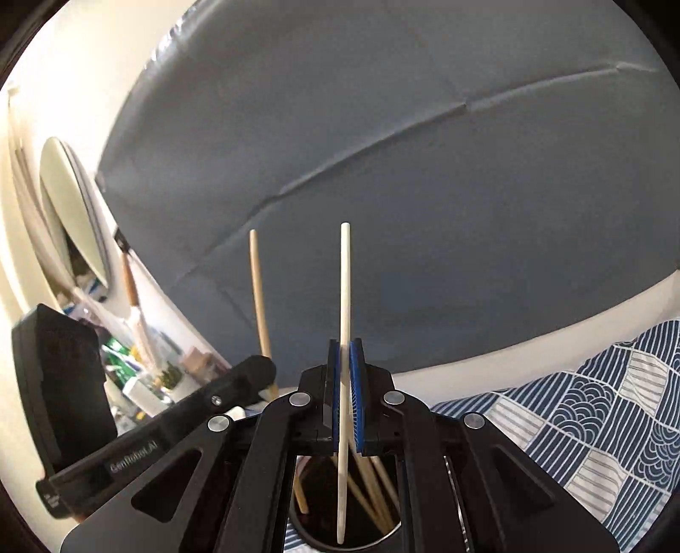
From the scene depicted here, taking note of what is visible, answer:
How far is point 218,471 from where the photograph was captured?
52 mm

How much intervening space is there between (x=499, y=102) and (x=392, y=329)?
11.56 inches

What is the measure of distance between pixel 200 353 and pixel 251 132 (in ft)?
1.61

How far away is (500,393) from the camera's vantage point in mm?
272

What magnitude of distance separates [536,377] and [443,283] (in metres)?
0.19

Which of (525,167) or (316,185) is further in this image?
(316,185)

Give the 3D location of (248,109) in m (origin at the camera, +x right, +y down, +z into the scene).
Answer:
(-0.094, -0.181, 0.217)

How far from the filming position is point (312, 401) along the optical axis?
7.9cm

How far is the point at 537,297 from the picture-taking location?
250 millimetres

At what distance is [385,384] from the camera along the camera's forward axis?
0.302ft

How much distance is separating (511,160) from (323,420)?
0.25 meters

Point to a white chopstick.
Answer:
[345,297]

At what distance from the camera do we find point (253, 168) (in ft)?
0.84

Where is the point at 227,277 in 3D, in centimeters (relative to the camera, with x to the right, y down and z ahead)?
(-16.7, -1.0, 36.9)

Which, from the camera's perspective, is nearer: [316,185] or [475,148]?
[475,148]

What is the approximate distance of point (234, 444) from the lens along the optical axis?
0.211ft

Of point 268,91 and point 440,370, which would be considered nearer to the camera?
point 268,91

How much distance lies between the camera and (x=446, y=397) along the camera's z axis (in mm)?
320

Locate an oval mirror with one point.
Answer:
(72,212)
